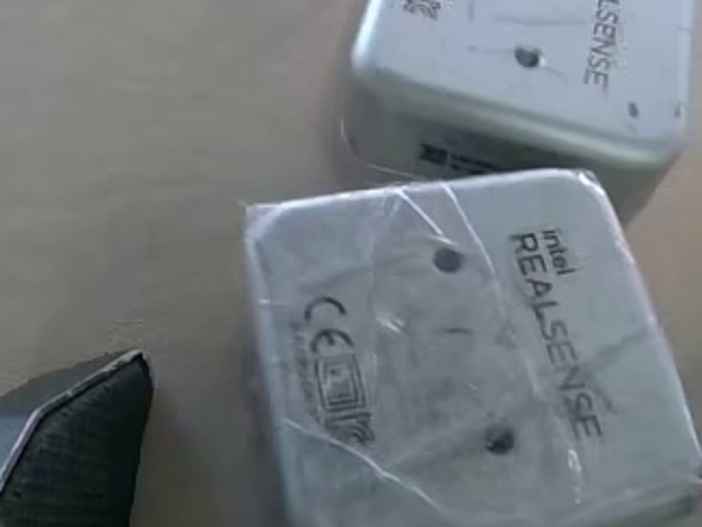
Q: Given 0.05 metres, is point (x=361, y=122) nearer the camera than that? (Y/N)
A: N.
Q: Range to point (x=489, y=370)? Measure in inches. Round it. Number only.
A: 3
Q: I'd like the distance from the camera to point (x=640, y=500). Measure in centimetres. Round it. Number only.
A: 8
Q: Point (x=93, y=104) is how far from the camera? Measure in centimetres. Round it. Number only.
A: 13
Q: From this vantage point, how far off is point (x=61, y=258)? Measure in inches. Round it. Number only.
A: 4
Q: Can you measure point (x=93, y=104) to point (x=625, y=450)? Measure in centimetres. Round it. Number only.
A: 9
